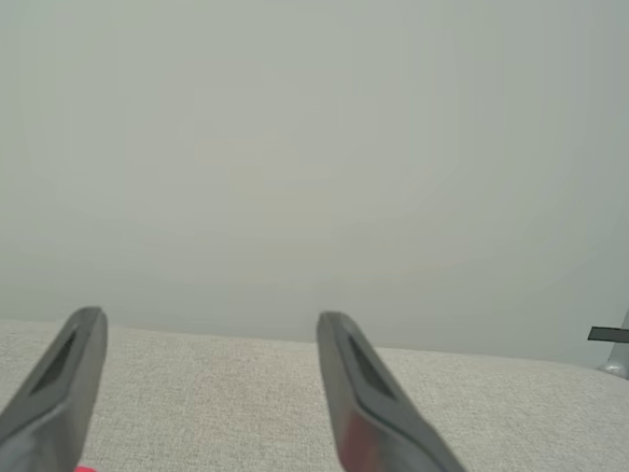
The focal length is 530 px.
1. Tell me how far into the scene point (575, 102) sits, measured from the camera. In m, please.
0.660 metres
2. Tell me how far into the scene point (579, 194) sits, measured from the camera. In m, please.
0.698 metres
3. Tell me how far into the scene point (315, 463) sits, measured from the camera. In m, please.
0.329 metres
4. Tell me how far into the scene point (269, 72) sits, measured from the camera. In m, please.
0.624 metres
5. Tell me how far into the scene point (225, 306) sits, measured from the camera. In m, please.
0.723 metres
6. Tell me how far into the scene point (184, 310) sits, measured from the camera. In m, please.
0.722 metres
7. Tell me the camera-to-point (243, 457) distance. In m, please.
0.323 metres
